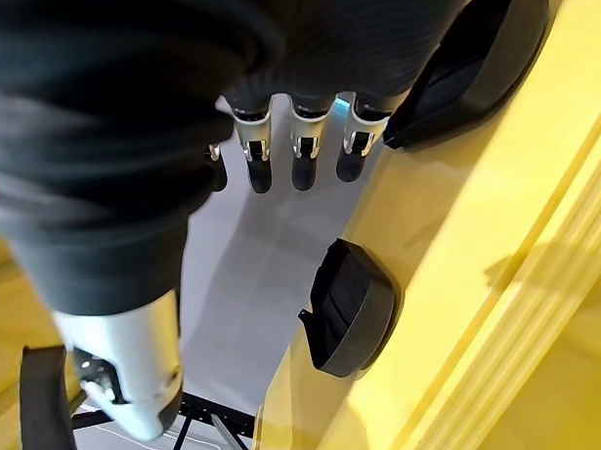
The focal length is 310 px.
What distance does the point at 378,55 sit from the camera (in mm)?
80

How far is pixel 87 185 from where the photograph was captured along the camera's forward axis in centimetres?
5.3

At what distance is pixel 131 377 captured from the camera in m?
0.08

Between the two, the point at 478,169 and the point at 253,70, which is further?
the point at 478,169

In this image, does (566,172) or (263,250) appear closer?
(566,172)

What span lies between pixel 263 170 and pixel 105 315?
144 millimetres

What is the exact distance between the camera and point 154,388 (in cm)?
8.0

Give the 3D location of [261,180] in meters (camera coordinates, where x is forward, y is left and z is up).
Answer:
(0.206, 0.026, 0.030)

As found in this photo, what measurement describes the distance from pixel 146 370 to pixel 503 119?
0.942ft

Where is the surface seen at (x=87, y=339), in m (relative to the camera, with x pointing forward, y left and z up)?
(0.070, 0.050, -0.027)

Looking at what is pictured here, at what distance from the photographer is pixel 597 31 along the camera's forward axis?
0.19m

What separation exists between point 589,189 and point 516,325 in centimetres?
8.3

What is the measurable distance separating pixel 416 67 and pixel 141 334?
0.328 feet

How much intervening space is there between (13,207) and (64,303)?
23 mm

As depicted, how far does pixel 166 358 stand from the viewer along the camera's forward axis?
0.08 m

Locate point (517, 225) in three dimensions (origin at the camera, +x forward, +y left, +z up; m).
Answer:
(0.195, -0.132, 0.000)

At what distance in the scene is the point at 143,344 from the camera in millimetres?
73

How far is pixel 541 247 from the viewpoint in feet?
0.57

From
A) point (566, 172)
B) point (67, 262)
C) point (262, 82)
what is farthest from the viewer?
point (566, 172)

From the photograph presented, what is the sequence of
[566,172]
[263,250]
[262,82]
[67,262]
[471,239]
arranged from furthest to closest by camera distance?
[263,250], [471,239], [566,172], [262,82], [67,262]

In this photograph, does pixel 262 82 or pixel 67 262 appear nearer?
pixel 67 262

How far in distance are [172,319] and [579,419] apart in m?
0.22

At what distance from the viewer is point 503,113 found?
25.2 centimetres
